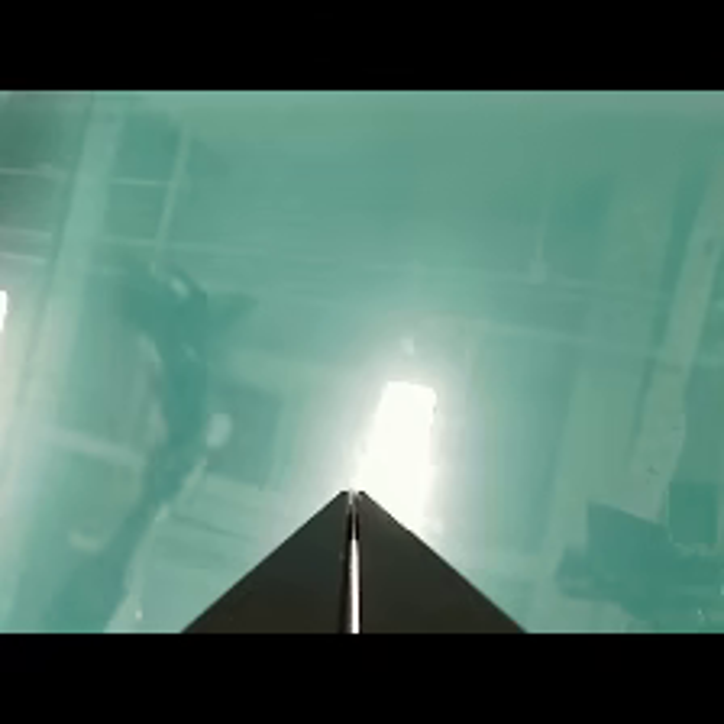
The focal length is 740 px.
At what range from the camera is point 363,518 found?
0.486 feet

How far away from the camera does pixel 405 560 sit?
0.127 meters

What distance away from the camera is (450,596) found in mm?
114

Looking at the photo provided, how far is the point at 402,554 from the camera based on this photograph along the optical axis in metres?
0.130

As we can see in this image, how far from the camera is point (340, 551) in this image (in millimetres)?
136

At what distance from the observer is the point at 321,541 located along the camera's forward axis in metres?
0.136

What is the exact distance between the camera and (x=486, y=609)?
107 millimetres

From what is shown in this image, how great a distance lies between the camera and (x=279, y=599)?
0.370ft

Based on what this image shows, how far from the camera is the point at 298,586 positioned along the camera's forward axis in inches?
4.62
